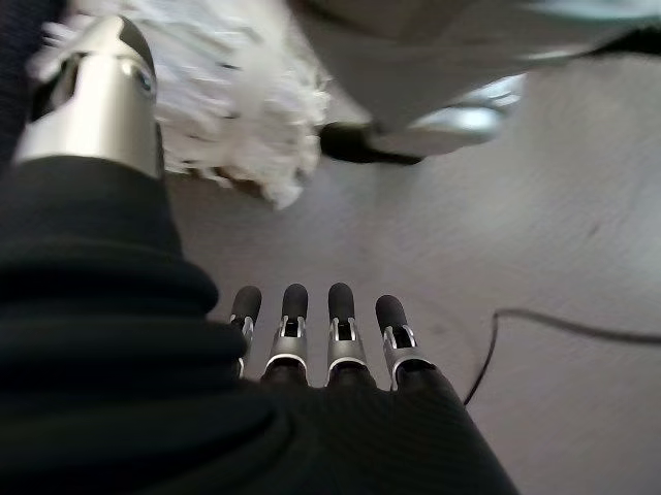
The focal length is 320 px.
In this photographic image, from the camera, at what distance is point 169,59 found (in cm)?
32.0

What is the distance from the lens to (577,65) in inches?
19.90

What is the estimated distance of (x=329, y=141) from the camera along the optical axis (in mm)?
577

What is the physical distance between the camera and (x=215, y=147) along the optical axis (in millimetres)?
457

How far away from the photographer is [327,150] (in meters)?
0.58

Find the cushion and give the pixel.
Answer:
(222,97)

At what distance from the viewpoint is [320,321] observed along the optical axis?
610 mm

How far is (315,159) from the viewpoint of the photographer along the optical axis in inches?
23.13

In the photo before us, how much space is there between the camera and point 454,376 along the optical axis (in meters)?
0.56
